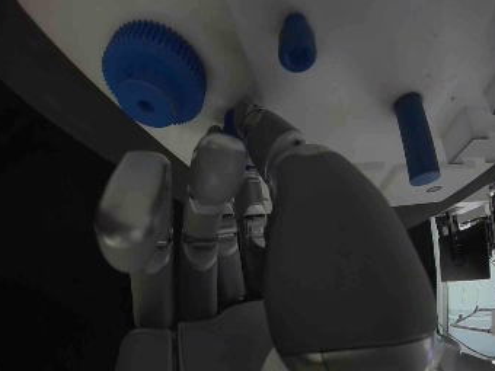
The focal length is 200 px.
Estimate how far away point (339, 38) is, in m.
0.068
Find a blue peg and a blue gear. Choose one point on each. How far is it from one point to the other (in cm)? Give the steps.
Blue peg: at (294, 40), depth ≈ 5.7 cm
Blue gear: at (155, 73), depth ≈ 7.8 cm
Offset in the image plane ≈ 6.5 cm
Depth offset = 7.8 - 5.7 = 2.1 cm
Distance = √(offset in the image plane² + depth offset²) = √(6.5² + 2.1²) = 6.8 cm
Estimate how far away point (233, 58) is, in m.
0.093
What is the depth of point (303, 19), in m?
0.060
